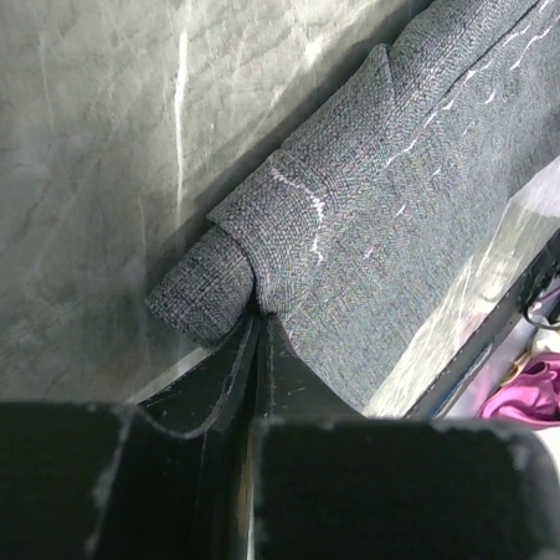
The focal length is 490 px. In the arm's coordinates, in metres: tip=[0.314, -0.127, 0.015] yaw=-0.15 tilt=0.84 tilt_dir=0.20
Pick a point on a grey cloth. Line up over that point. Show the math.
Grey cloth: at (356, 225)
Going straight down, the gripper lands at: (239, 309)
Gap right in the picture: about 0.050 m
Gap up in the picture: about 0.014 m
Picture right, in the arm's axes = (cos(yaw), sin(yaw)) = (cos(-0.15), sin(-0.15)) = (0.989, -0.149)
Picture up, in the arm's axes = (-sin(yaw), cos(yaw)) = (0.149, 0.989)
Move = gap right * picture right + gap up * picture up = 0.050 * (0.989, -0.149) + 0.014 * (0.149, 0.989) = (0.052, 0.006) m
Target = tip + move = (0.314, -0.127) + (0.052, 0.006) = (0.366, -0.121) m
Length of the move = sqrt(0.052^2 + 0.006^2) = 0.052 m
Lined up to begin with (within 0.02 m)? 0.052 >= 0.02, so no
